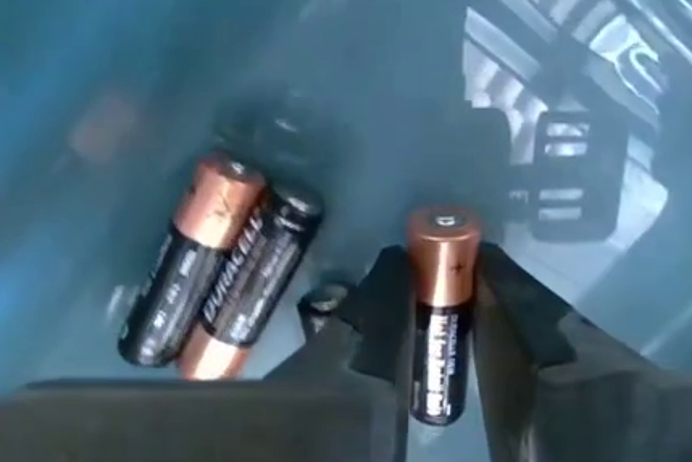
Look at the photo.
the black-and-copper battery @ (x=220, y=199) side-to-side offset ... 0.041 meters to the left
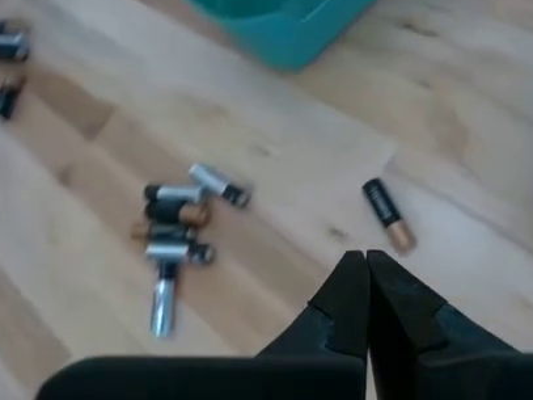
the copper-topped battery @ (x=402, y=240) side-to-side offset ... 0.041 meters to the right
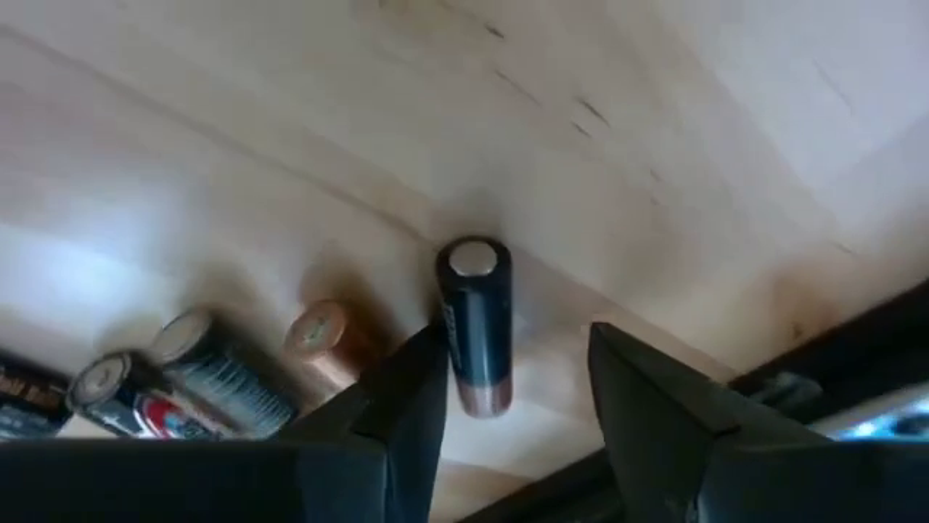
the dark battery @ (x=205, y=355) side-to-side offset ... 0.066 meters to the left
